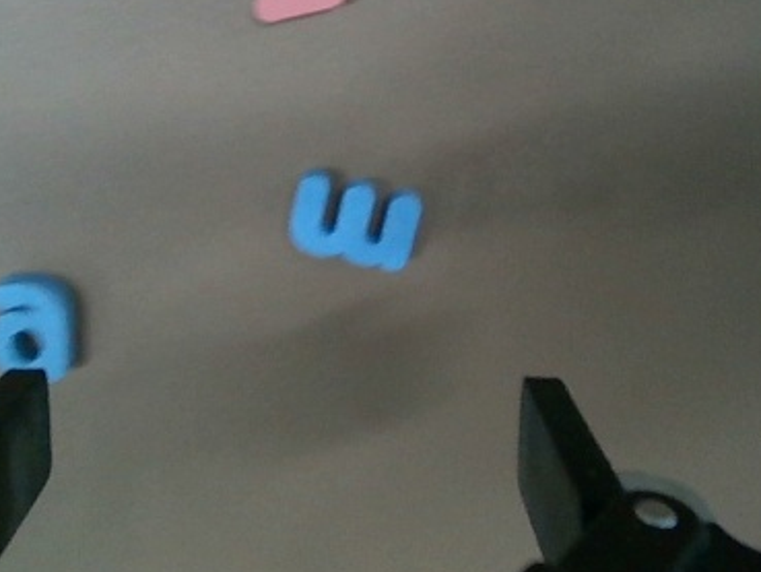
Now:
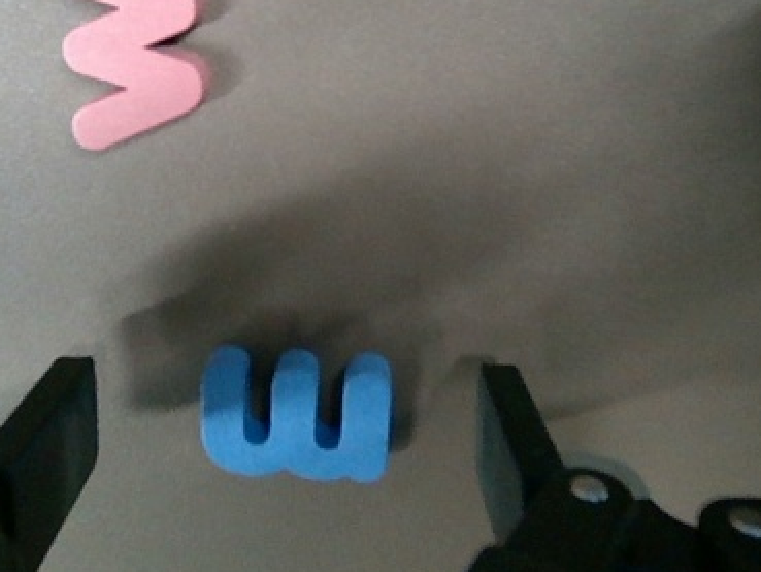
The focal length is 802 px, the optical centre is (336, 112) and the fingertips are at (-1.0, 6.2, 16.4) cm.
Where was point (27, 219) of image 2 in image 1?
[207, 61]
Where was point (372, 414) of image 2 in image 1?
[406, 225]
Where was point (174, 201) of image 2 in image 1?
[306, 65]
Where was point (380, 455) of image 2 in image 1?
[404, 253]
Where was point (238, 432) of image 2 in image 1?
[316, 224]
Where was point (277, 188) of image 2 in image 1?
[374, 68]
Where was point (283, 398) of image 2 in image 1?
[350, 206]
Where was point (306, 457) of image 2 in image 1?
[355, 248]
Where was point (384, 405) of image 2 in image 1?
[416, 220]
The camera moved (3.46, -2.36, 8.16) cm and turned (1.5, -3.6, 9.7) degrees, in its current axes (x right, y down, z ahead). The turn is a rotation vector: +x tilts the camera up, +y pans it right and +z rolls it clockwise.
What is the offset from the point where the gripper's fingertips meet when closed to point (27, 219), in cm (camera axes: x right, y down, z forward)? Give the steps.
Match in image 1: (207, 61)
Lens distortion: small
With the camera's turn undone = (207, 61) rotated by (-1.5, 3.6, -9.7) degrees = (253, 100)
Parallax in x = 253 − 27 = 226 px
Pixels from centre = 253 − 336 = -83 px
Depth = (focal length × move right − pixels from centre × move ahead) ÷ parallax = (802 × 3.46 − (-83) × 8.16) ÷ 226 = (2774.92 − (-677.28)) ÷ 226 = 3452.2 ÷ 226 = 15.3 cm
Right of the camera = (x − centre x) × depth ÷ focal length = (27 − 336) × 15.3 ÷ 802 = -5.9 cm
Down from the camera = (y − centre y) × depth ÷ focal length = (219 − 112) × 15.3 ÷ 802 = 2.0 cm
Offset = (right, down, depth) − fingertips = (-5.9, 2.0, 15.3) − (-1.0, 6.2, 16.4) = (-4.9, -4.2, -1.1) cm
Between the fingers? no
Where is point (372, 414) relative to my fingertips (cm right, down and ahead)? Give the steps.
Match in image 1: (406, 225)
Lens distortion: small
With the camera's turn undone = (406, 225) rotated by (-1.5, 3.6, -9.7) degrees = (477, 230)
Parallax in y = 230 − 414 = -184 px
Pixels from centre = 230 − 112 = 118 px
Depth = (focal length × move down − pixels from centre × move ahead) ÷ parallax = (802 × (-2.36) − 118 × 8.16) ÷ (-184) = (-1892.72 − 962.88) ÷ (-184) = -2855.6 ÷ (-184) = 15.5 cm
Right of the camera = (x − centre x) × depth ÷ focal length = (372 − 336) × 15.5 ÷ 802 = 0.7 cm
Down from the camera = (y − centre y) × depth ÷ focal length = (414 − 112) × 15.5 ÷ 802 = 5.8 cm
Offset = (right, down, depth) − fingertips = (0.7, 5.8, 15.5) − (-1.0, 6.2, 16.4) = (1.7, -0.4, -0.9) cm
Between the fingers? yes
